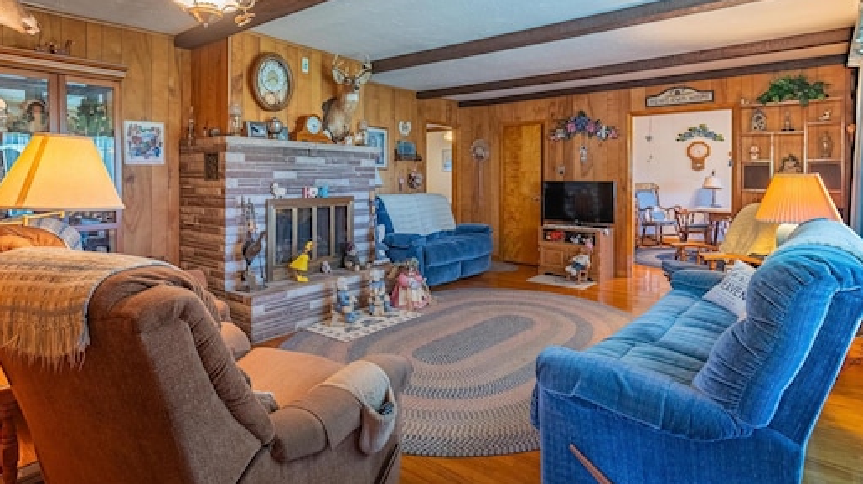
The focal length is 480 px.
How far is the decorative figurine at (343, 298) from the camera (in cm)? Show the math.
Endpoints: (344, 278), (344, 323)
Actual size: about 40.2 cm
Size in pixels = 323 - 278 = 45 px
Distance = focal length * actual size / size in pixels = 480 * 40.2 / 45 = 428.8 cm
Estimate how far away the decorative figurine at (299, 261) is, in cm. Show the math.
Endpoints: (306, 241), (300, 282)
Actual size: about 36.9 cm
Size in pixels = sqrt((306 - 300)^2 + (282 - 241)^2) = 41 px
Distance = focal length * actual size / size in pixels = 480 * 36.9 / 41 = 432.0 cm
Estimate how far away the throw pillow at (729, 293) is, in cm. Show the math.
Endpoints: (747, 263), (722, 308)
Actual size: about 29.4 cm
Size in pixels = sqrt((747 - 722)^2 + (308 - 263)^2) = 51 px
Distance = focal length * actual size / size in pixels = 480 * 29.4 / 51 = 276.7 cm
